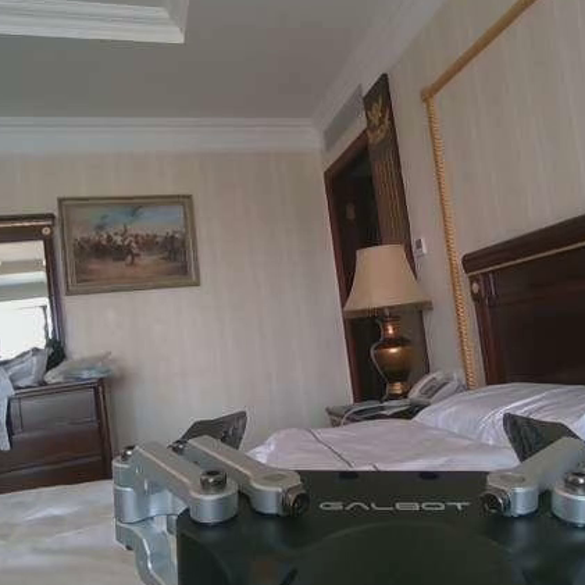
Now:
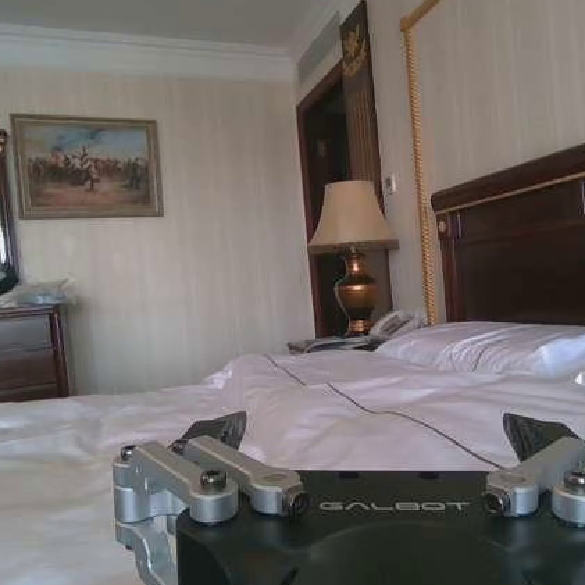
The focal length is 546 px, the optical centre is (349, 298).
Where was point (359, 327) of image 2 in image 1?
[397, 389]
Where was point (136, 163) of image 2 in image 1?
[174, 236]
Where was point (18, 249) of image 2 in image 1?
[64, 325]
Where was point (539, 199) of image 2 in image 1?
[572, 260]
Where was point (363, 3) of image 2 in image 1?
[384, 76]
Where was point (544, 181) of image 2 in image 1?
[575, 242]
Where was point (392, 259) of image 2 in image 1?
[426, 319]
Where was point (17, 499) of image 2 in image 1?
out of view
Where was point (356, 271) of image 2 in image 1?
[391, 334]
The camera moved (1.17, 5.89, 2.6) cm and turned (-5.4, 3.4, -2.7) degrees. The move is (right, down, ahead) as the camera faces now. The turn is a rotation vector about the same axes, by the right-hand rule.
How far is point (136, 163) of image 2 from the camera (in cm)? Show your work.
In image 1: (174, 236)
Lens distortion: small
With the camera's turn undone = (174, 236) rotated by (5.4, -3.4, 2.7) degrees = (139, 172)
Disparity in y = 172 − 163 = 9 px, too small to triangulate
Depth ≈ 342.3 cm
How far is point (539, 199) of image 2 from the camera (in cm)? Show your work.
In image 1: (572, 260)
Lens distortion: small
With the camera's turn undone = (572, 260) rotated by (5.4, -3.4, 2.7) degrees = (540, 219)
Disparity in y = 219 − 199 = 20 px
Pixels from centre = 219 − 298 = -79 px
Depth = (focal length × move down − pixels from centre × move ahead) ÷ disparity = (546 × 5.89 − (-79) × 2.6) ÷ 20 = (3215.94 − (-205.4)) ÷ 20 = 3421.34 ÷ 20 = 171.1 cm
